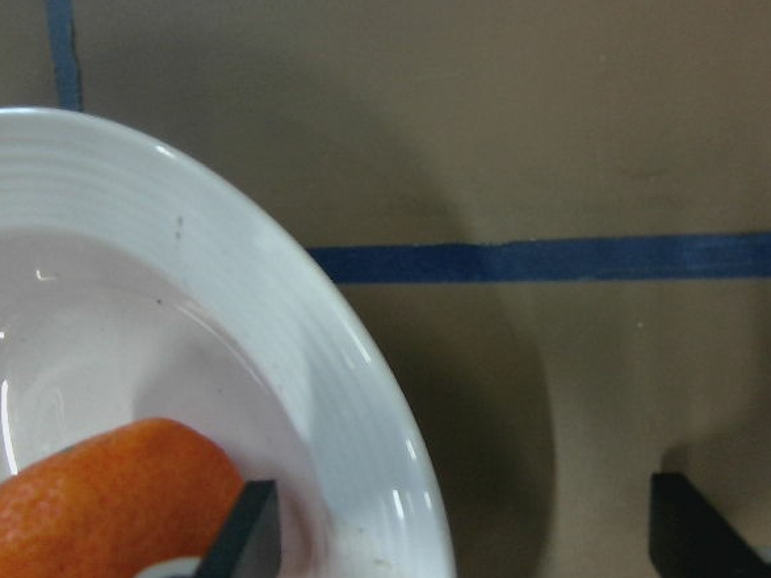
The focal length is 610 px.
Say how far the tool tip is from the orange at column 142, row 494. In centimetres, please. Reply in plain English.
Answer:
The separation between the fingertips and the orange at column 142, row 494 measures 7.7 cm.
